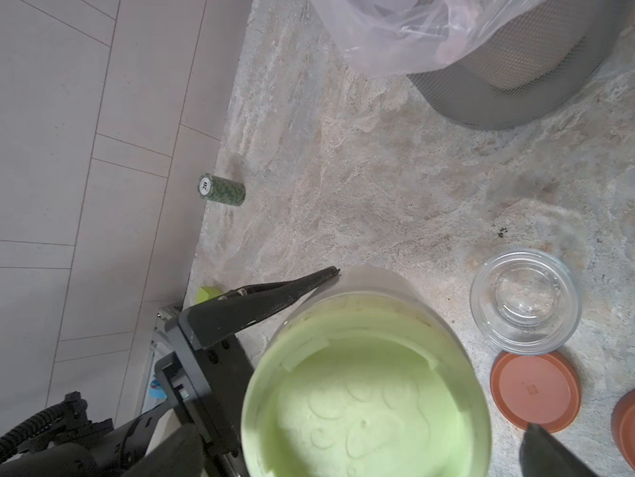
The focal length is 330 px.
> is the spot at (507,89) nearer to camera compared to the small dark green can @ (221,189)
Yes
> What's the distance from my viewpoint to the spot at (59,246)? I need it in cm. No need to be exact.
59
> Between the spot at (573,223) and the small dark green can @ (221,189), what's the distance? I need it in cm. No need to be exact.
50
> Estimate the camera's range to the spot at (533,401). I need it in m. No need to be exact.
0.31
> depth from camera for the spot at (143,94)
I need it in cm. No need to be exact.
61
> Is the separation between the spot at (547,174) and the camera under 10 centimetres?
No
